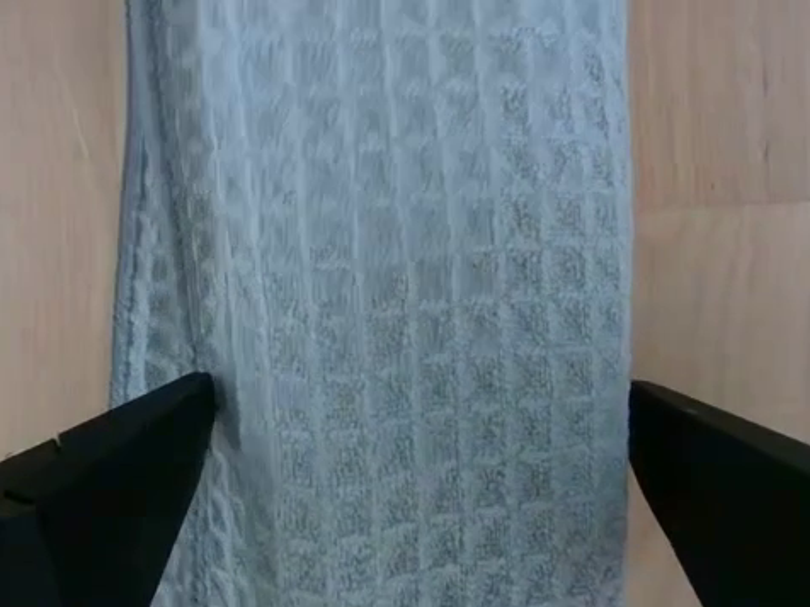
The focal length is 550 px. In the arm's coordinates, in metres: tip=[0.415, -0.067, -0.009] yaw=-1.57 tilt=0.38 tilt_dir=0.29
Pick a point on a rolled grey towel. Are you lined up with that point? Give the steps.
Rolled grey towel: pixel (382, 289)
Where the gripper would land: (419, 407)
Offset right in the picture ~ -0.005 m
Offset up in the picture ~ 0.023 m
Picture right, in the arm's axes = (cos(yaw), sin(yaw)) = (cos(-1.57), sin(-1.57)) = (0.001, -1.000)
Picture up, in the arm's axes = (-sin(yaw), cos(yaw)) = (1.000, 0.001)
Move = offset right * picture right + offset up * picture up = -0.005 * (0.001, -1.000) + 0.023 * (1.000, 0.001) = (0.023, 0.005) m
Target = tip + move = (0.415, -0.067) + (0.023, 0.005) = (0.438, -0.062) m
Length of the move = sqrt(0.023**2 + 0.005**2) = 0.024 m
Lined up (within 0.02 m)? 0.024 >= 0.02, so no
